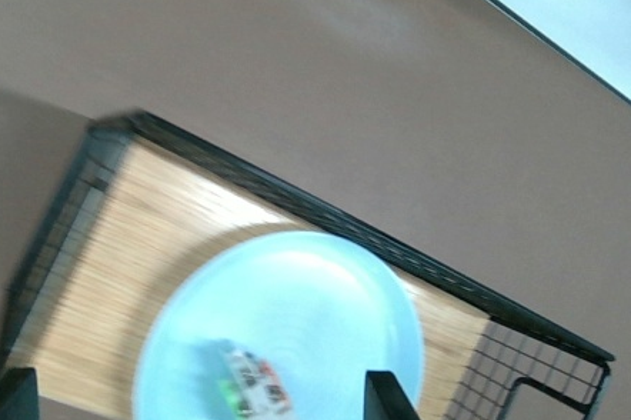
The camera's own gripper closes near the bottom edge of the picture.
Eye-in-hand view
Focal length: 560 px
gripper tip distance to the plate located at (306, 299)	187 millimeters.
